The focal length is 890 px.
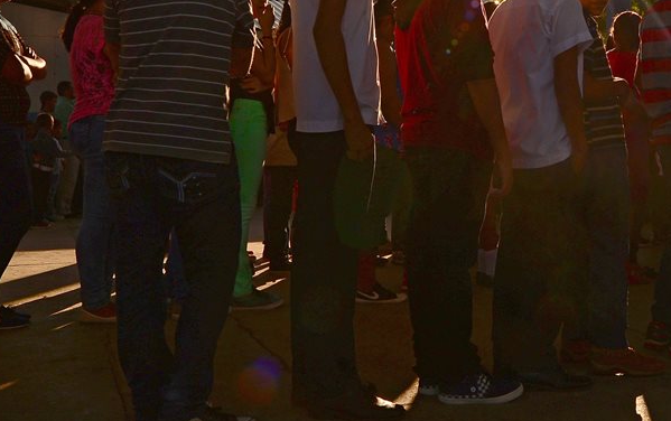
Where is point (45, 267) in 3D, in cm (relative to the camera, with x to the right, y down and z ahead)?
(-229, 45, 691)

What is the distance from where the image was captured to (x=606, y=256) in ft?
12.7

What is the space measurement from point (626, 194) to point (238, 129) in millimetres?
1952

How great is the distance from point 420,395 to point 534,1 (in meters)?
1.58

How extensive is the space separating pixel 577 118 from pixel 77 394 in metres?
2.18

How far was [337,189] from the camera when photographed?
10.3 feet

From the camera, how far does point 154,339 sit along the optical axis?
9.48 ft

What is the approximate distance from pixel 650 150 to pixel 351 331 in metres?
4.14

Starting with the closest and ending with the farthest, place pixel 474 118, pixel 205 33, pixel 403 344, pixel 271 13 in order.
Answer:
pixel 205 33 < pixel 474 118 < pixel 403 344 < pixel 271 13

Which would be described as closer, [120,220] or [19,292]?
[120,220]

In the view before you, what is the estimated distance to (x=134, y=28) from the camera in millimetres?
2815

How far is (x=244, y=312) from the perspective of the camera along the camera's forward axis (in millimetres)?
4910

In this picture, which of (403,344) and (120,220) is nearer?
(120,220)

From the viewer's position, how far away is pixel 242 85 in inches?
183

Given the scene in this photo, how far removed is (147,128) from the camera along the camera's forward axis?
2767mm

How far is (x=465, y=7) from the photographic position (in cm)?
328

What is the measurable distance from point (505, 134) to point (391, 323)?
1.73m

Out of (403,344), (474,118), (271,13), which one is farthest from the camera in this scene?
(271,13)

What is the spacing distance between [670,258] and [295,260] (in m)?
2.13

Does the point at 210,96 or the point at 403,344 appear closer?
the point at 210,96

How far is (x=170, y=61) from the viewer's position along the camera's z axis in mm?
2792

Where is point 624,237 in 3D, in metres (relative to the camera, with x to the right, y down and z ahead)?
(1.18, 0.11, 3.84)

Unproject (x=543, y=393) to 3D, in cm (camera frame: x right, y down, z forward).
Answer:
(78, 69, 356)
